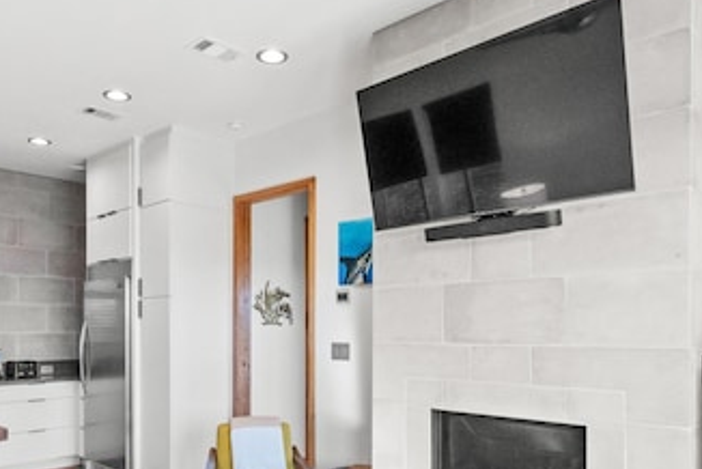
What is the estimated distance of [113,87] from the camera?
12.9ft

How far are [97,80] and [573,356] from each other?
122 inches

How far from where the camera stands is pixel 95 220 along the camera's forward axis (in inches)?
208

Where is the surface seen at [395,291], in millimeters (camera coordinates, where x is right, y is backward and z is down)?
(211, -3094, 294)

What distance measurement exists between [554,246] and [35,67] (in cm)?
298

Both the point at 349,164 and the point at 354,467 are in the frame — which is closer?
the point at 354,467

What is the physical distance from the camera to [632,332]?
7.74 feet

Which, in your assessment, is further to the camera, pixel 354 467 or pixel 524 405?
pixel 354 467

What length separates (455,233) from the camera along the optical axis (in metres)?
2.85

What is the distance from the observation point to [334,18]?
3.20m

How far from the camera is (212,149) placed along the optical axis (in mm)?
4956

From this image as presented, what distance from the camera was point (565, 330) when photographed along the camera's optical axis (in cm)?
252

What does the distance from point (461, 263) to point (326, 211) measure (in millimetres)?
1626

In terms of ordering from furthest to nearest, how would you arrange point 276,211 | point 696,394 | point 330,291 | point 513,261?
point 276,211
point 330,291
point 513,261
point 696,394

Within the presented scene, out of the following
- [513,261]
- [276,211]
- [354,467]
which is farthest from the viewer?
[276,211]

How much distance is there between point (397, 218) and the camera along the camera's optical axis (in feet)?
9.95

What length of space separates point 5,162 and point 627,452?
17.5 feet

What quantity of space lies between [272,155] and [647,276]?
303cm

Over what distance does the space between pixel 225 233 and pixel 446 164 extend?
2566mm

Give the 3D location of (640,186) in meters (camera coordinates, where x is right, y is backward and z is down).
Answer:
(1.05, -2.42, -0.16)

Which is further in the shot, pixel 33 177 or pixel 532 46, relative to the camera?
pixel 33 177

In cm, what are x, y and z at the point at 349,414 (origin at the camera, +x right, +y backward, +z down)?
(-1, -402, 120)

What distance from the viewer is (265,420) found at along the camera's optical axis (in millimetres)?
3564
